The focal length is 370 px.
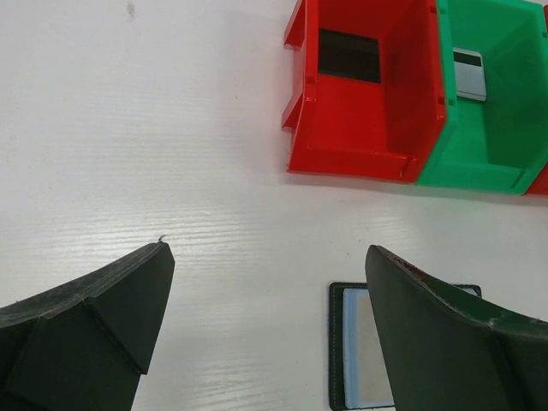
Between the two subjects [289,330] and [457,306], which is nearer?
[457,306]

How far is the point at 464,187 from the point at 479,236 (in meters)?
0.06

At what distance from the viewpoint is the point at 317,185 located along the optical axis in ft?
1.14

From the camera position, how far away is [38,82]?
12.24 inches

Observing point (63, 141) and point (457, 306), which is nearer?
point (457, 306)

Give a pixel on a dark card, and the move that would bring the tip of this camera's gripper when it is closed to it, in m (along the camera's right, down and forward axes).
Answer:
[348,56], offset (0.079, -0.171, 0.231)

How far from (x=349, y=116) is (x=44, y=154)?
27.1cm

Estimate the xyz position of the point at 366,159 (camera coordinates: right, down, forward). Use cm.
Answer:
(7.9, -3.9, 31.7)

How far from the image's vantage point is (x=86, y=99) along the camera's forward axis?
1.038ft

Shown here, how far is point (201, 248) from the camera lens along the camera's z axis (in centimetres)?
31.0

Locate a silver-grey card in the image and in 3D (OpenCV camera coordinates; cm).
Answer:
(470,74), at (21.6, -14.3, 40.3)

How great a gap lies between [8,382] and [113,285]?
38 mm

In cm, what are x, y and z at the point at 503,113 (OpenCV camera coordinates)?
(23.9, -9.6, 38.2)

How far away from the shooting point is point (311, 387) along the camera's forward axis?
0.30 meters

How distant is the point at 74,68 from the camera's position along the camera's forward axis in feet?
1.05

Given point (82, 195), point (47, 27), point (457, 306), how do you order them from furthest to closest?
1. point (47, 27)
2. point (82, 195)
3. point (457, 306)

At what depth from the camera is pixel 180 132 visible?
0.33m

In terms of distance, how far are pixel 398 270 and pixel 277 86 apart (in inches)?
11.31

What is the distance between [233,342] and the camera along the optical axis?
0.30 m
